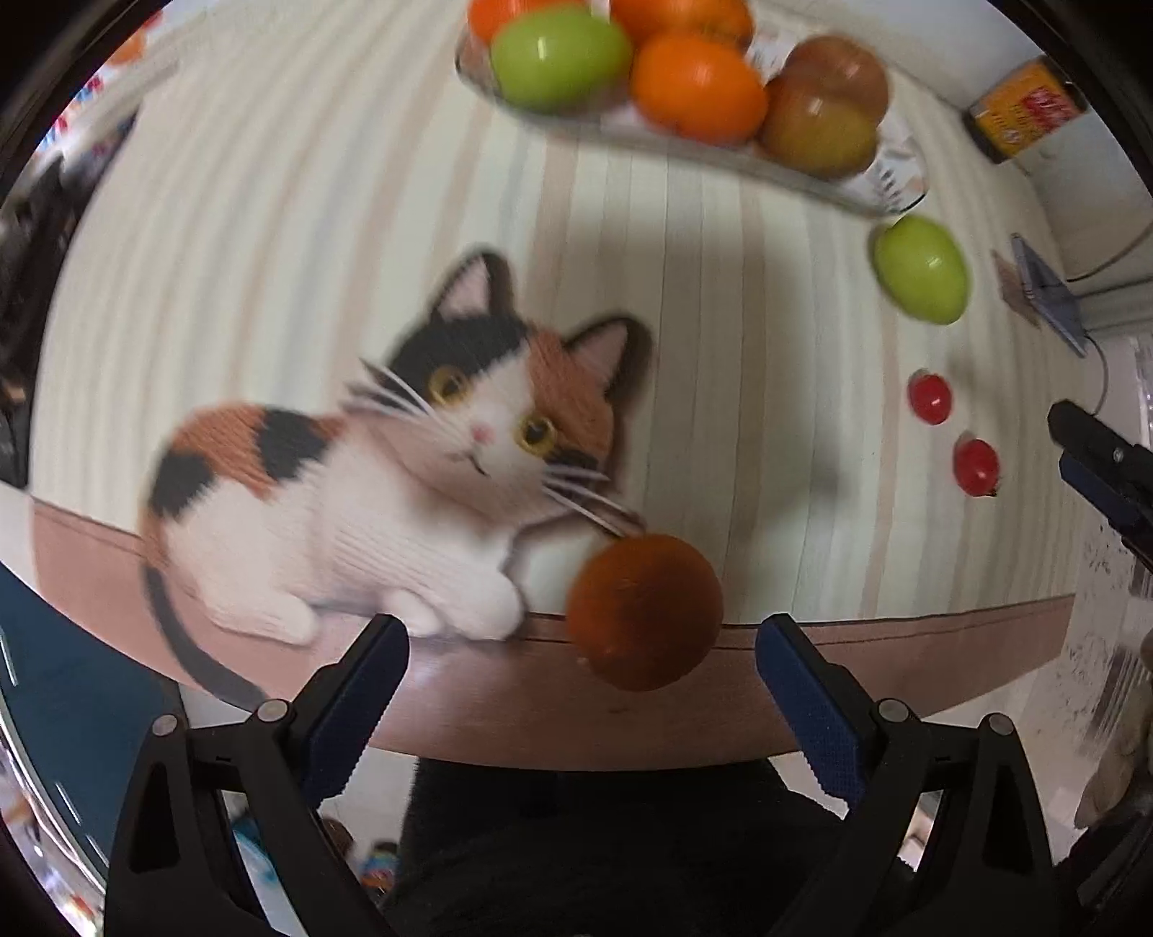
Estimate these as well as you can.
Q1. On which side should I place a label so it sits over the green apple at (919,261), right or left?
A1. right

Q2. If each half of the frame held a separate inventory, which half's inventory, left or right, would be missing the green apple at (919,261)?
A2. left

